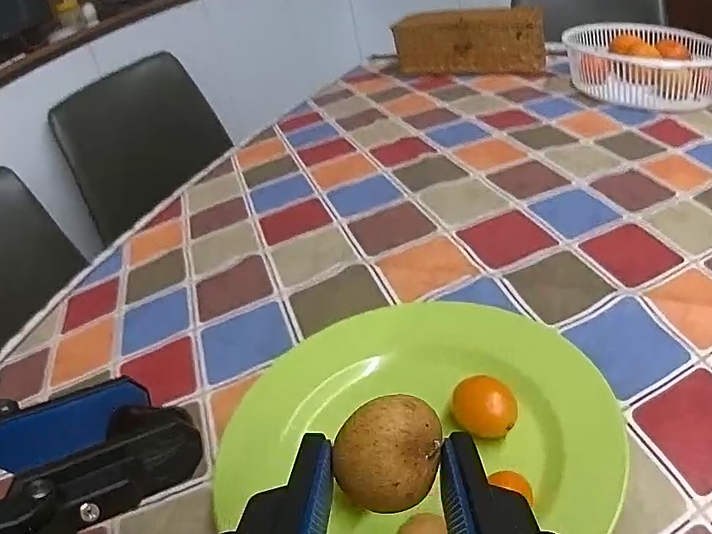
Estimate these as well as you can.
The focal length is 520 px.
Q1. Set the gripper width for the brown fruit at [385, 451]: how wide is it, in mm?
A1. around 24 mm

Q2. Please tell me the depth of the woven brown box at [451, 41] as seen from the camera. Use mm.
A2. around 786 mm

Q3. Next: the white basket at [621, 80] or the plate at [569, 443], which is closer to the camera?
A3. the plate

